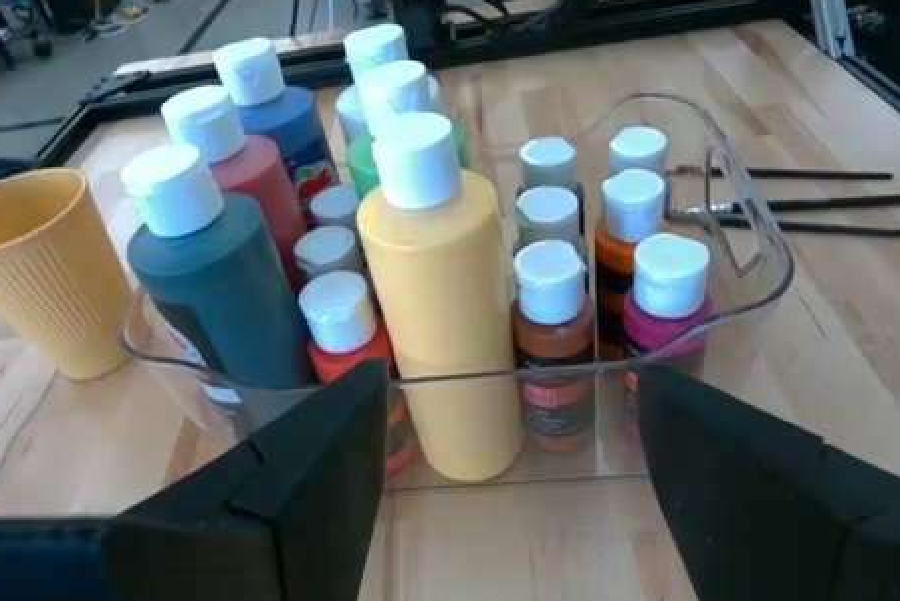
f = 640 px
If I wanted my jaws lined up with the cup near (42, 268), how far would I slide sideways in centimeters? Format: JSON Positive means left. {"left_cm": 22.7}
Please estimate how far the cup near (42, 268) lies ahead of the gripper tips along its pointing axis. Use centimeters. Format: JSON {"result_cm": 21.6}
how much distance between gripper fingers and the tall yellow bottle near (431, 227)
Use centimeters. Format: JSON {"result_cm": 10.4}
